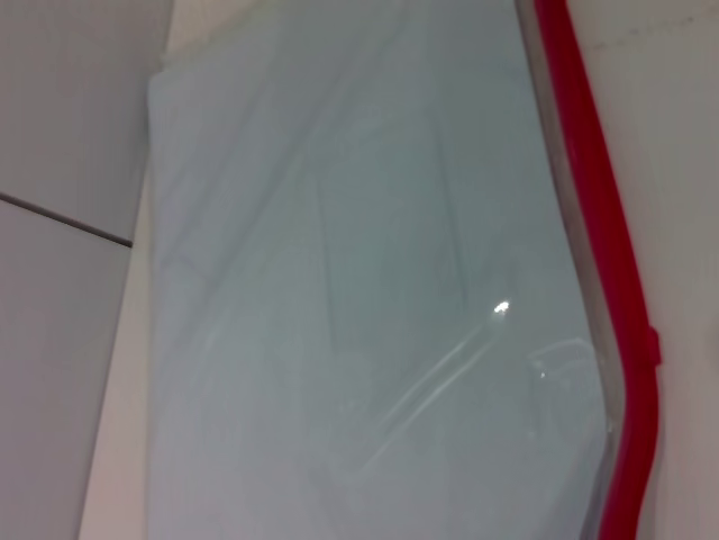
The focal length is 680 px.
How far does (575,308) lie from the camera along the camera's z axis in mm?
238

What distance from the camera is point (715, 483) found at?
7.99 inches

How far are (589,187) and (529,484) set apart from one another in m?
0.11

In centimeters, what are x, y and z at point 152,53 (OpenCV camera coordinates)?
(-12.3, -13.5, 42.4)

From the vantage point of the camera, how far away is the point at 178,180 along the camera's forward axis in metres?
0.39

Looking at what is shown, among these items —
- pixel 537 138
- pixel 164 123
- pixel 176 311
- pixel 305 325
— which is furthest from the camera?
pixel 164 123

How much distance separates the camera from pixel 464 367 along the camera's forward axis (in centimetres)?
25.6

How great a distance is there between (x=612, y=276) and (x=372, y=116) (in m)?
0.14

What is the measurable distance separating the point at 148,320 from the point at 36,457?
8.7cm

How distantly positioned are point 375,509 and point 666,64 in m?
0.19

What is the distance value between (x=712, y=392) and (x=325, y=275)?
16.0 cm

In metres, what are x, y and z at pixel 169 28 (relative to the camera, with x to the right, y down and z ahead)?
(-0.116, -0.155, 0.436)

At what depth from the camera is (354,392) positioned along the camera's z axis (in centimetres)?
28.2

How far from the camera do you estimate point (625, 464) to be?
21.7cm

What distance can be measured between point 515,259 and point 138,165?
9.88 inches

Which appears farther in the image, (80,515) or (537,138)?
(80,515)

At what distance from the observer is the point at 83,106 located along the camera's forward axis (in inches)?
14.99

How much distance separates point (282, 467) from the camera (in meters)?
0.29

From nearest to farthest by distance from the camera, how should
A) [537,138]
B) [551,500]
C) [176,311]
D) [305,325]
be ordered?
[551,500]
[537,138]
[305,325]
[176,311]

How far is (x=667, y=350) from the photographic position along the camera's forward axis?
22.0 centimetres

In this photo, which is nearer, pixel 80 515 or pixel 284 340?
pixel 284 340

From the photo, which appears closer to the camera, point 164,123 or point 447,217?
point 447,217

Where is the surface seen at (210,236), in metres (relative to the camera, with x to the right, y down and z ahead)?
(-0.074, -0.019, 0.361)
